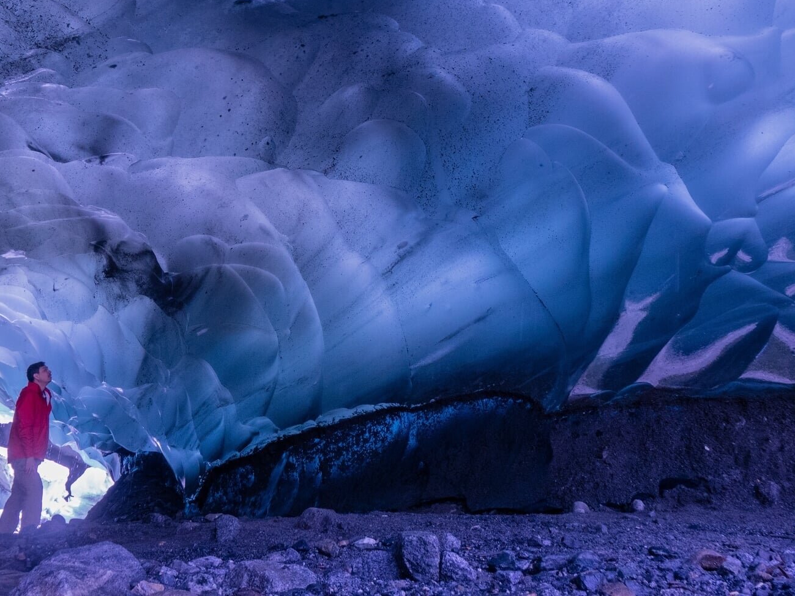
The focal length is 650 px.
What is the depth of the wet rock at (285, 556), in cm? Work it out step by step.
Edge pixels: (266, 560), (300, 553)
Physical size ≈ 14.6 cm
Size in the image = sqrt((300 - 266)^2 + (560 - 553)^2) = 35 px
Distance = focal length * physical size / size in the image = 650 * 14.6 / 35 = 271.1 cm
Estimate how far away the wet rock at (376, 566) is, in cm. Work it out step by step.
Edge pixels: (348, 565), (397, 564)
Physical size ≈ 18.9 cm
Size in the image = sqrt((397 - 348)^2 + (565 - 564)^2) = 49 px
Distance = focal length * physical size / size in the image = 650 * 18.9 / 49 = 250.7 cm
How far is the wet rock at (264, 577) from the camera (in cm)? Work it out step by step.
Edge pixels: (225, 576), (316, 577)
Physical size ≈ 34.3 cm
Size in the image = sqrt((316 - 225)^2 + (577 - 576)^2) = 91 px
Distance = focal length * physical size / size in the image = 650 * 34.3 / 91 = 245.0 cm
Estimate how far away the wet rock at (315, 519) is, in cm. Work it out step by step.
Edge pixels: (298, 517), (339, 522)
Physical size ≈ 20.8 cm
Size in the image = sqrt((339 - 298)^2 + (522 - 517)^2) = 41 px
Distance = focal length * physical size / size in the image = 650 * 20.8 / 41 = 329.8 cm
